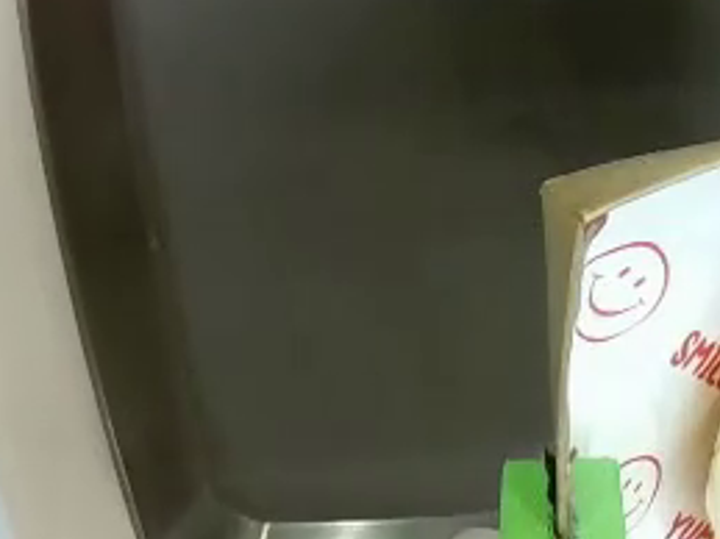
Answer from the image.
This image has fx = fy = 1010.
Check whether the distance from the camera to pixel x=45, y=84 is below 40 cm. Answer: yes
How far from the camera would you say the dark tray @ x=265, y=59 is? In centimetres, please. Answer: 28.8 cm
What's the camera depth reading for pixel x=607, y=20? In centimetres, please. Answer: 27.1 cm
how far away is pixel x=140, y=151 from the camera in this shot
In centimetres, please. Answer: 30.4 cm
